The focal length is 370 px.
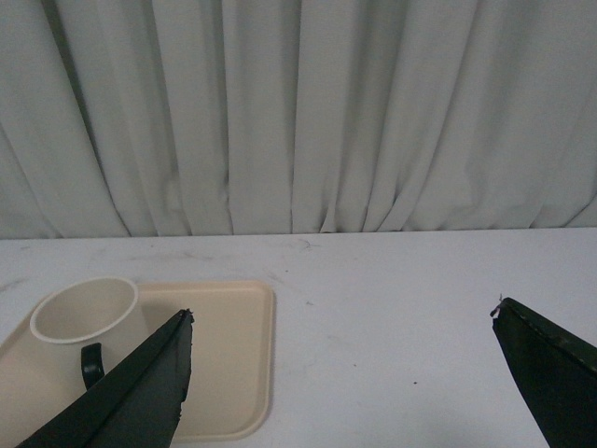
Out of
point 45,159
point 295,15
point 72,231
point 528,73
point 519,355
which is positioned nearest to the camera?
point 519,355

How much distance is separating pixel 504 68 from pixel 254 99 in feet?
1.088

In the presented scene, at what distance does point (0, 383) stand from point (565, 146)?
0.769 metres

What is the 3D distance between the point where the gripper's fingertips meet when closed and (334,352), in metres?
0.340

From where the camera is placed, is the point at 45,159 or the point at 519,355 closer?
the point at 519,355

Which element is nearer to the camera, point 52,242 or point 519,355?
point 519,355

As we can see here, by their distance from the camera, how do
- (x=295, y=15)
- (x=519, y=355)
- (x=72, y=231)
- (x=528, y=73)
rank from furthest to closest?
(x=72, y=231)
(x=528, y=73)
(x=295, y=15)
(x=519, y=355)

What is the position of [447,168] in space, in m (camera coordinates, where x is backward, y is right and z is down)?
(-0.560, 0.224, -0.091)

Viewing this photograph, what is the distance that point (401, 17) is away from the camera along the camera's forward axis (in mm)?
454

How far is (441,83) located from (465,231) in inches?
10.84

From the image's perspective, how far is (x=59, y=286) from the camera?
0.522 meters

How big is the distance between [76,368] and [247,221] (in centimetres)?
33.3

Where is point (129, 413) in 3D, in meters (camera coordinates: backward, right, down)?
(-0.069, -0.032, 0.035)

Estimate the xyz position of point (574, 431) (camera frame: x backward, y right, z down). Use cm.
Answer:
(-7.5, 5.6, 4.2)

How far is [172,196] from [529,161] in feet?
1.797

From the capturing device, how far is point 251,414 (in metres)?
0.350

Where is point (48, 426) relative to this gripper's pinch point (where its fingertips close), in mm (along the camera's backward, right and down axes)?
(38, -51, 11)

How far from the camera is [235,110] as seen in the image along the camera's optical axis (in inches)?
19.23

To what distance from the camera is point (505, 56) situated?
18.74 inches

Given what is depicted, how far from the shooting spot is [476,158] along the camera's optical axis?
0.556 meters

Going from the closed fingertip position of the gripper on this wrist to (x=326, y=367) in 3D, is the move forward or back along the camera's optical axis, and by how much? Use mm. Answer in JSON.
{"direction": "forward", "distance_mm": 300}

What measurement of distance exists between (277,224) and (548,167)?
42.8 cm

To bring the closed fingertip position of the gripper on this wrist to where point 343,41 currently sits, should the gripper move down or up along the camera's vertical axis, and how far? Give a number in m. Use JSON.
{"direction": "up", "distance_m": 0.246}

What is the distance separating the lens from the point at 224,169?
54.9 centimetres

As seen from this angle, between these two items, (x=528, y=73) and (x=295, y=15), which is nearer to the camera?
(x=295, y=15)

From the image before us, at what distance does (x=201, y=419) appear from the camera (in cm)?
34.7

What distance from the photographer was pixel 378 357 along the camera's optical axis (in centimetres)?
41.1
